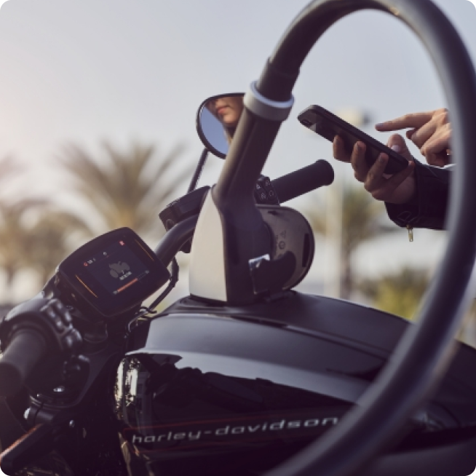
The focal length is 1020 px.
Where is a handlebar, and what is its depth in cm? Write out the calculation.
Position in the image: (282, 193)
Endpoints: (154, 250), (330, 167)
Apparent span = sqrt((330 - 154)^2 + (250 - 167)^2) = 195 px
Actual span ≈ 26.4 cm
Depth = focal length * actual span / apparent span = 1020 * 26.4 / 195 = 138.1 cm
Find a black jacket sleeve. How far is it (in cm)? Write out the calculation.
Position in the image: (424, 199)
Endpoints: (406, 226), (445, 168)
Apparent span = sqrt((445 - 406)^2 + (226 - 168)^2) = 70 px
Actual span ≈ 8.7 cm
Depth = focal length * actual span / apparent span = 1020 * 8.7 / 70 = 126.8 cm
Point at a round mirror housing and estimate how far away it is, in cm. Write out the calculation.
Position in the image: (219, 121)
Endpoints: (210, 151), (228, 92)
Apparent span = sqrt((228 - 210)^2 + (151 - 92)^2) = 62 px
Actual span ≈ 8.3 cm
Depth = focal length * actual span / apparent span = 1020 * 8.3 / 62 = 136.5 cm
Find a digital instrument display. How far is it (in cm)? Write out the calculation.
Position in the image: (112, 273)
Endpoints: (60, 283), (160, 263)
Apparent span = sqrt((160 - 60)^2 + (283 - 263)^2) = 102 px
Actual span ≈ 11.5 cm
Depth = focal length * actual span / apparent span = 1020 * 11.5 / 102 = 115.0 cm
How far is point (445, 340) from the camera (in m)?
0.80
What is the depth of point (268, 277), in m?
1.06
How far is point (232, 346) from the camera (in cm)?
104.9
